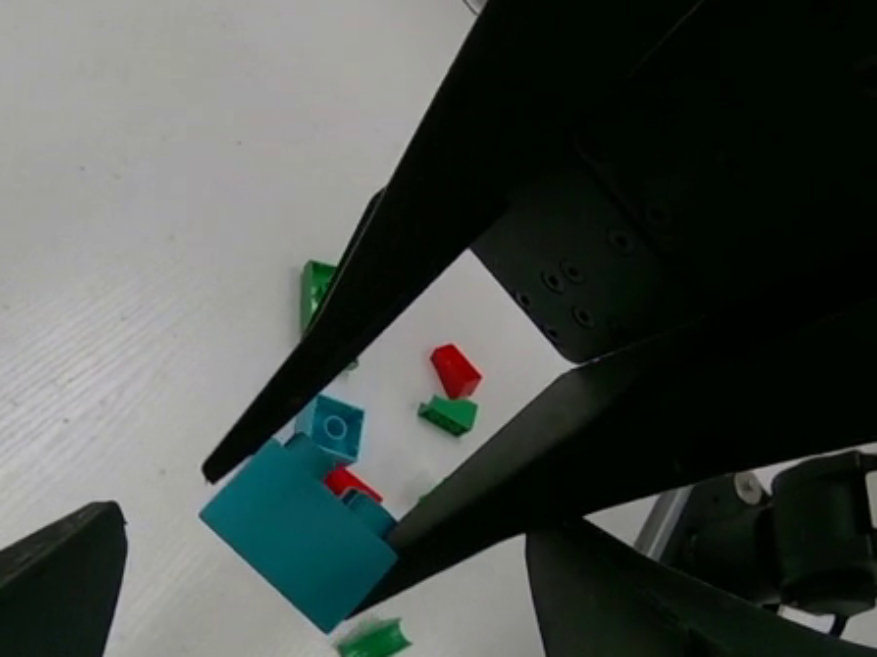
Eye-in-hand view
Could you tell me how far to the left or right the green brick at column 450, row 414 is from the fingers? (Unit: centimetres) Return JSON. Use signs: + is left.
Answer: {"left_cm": -6.8}
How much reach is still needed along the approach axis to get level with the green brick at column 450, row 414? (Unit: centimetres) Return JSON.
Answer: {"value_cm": 22.3}
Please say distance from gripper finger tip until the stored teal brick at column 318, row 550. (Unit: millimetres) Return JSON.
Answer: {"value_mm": 14}
